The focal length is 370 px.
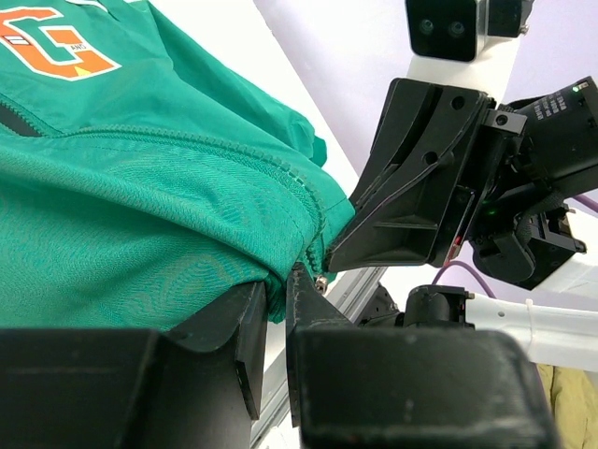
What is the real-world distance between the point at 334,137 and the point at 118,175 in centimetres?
63.3

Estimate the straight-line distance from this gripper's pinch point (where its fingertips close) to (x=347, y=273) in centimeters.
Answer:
41.9

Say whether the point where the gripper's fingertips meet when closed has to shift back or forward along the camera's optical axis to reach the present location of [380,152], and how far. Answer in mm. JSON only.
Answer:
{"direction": "forward", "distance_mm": 59}

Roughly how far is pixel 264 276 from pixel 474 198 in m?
0.151

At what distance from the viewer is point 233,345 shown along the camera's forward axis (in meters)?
0.066

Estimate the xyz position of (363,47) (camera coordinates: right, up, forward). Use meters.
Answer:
(0.123, 0.311, 0.629)

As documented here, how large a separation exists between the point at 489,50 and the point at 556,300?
21.99 inches

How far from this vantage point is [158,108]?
23.9 cm

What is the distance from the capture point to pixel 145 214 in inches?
4.64

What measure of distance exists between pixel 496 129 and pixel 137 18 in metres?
0.347

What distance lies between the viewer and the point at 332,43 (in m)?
0.651

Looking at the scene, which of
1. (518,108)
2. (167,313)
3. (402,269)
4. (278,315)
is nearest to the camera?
(167,313)

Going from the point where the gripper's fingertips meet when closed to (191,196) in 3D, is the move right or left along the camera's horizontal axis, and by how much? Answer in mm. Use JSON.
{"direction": "left", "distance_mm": 28}

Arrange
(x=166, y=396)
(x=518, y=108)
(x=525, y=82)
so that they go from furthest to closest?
(x=525, y=82) → (x=518, y=108) → (x=166, y=396)

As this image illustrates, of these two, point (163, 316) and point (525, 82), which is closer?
point (163, 316)

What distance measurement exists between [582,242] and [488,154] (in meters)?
0.161

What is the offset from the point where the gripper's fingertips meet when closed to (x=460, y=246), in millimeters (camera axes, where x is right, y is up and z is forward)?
(108, 5, 73)

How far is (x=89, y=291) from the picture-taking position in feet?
0.375

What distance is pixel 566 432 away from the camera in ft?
1.691

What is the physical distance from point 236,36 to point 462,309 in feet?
1.652

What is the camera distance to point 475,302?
1.379 feet

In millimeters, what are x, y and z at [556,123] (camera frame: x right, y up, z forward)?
(176, 69, 241)

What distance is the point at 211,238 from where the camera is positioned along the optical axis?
0.116 metres

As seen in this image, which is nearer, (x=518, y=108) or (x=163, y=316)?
(x=163, y=316)

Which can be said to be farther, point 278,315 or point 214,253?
point 278,315

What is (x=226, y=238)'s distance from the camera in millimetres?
113

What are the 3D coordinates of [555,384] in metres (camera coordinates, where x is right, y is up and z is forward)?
(0.420, -0.250, 0.578)
